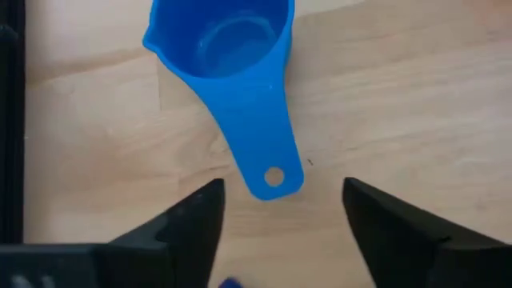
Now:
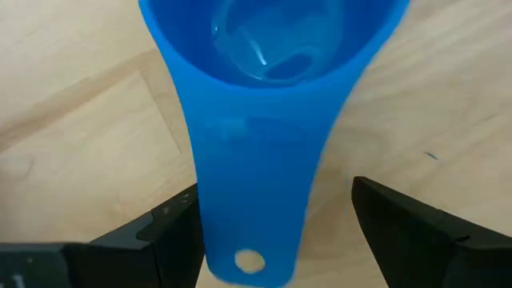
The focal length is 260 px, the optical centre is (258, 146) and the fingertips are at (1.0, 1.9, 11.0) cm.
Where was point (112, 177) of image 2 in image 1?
[114, 112]
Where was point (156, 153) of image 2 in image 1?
[145, 107]
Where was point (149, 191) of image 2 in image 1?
[132, 127]
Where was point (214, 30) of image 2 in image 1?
[199, 46]
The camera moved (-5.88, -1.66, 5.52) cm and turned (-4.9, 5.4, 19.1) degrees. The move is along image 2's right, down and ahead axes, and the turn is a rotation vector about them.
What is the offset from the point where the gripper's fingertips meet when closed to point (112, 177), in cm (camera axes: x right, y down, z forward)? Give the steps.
In image 1: (114, 112)
Lens distortion: small
Without the rotation = (114, 112) rotated by (4.9, -5.4, -19.1) degrees = (72, 144)
Shift in x = 72 − 112 = -40 px
Pixels from centre = 72 − 258 = -186 px
Depth = (focal length × move right − pixels from centre × move ahead) ÷ shift = (260 × (-5.88) − (-186) × 5.52) ÷ (-40) = (-1528.8 − (-1026.72)) ÷ (-40) = -502.08 ÷ (-40) = 12.6 cm
Right of the camera = (x − centre x) × depth ÷ focal length = (112 − 258) × 12.6 ÷ 260 = -7.1 cm
Down from the camera = (y − centre y) × depth ÷ focal length = (177 − 146) × 12.6 ÷ 260 = 1.5 cm
From the fingertips = (right, down, depth) − fingertips = (-7.1, 1.5, 12.6) − (1.0, 1.9, 11.0) = (-8.1, -0.4, 1.6) cm
Between the fingers? no
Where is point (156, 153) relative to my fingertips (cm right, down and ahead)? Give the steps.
In image 1: (145, 107)
Lens distortion: small
Without the rotation = (145, 107) rotated by (4.9, -5.4, -19.1) degrees = (103, 128)
Shift in x = 103 − 156 = -53 px
Pixels from centre = 103 − 258 = -155 px
Depth = (focal length × move right − pixels from centre × move ahead) ÷ shift = (260 × (-5.88) − (-155) × 5.52) ÷ (-53) = (-1528.8 − (-855.6)) ÷ (-53) = -673.2 ÷ (-53) = 12.7 cm
Right of the camera = (x − centre x) × depth ÷ focal length = (156 − 258) × 12.7 ÷ 260 = -5.0 cm
Down from the camera = (y − centre y) × depth ÷ focal length = (153 − 146) × 12.7 ÷ 260 = 0.3 cm
From the fingertips = (right, down, depth) − fingertips = (-5.0, 0.3, 12.7) − (1.0, 1.9, 11.0) = (-6.0, -1.6, 1.7) cm
Between the fingers? no
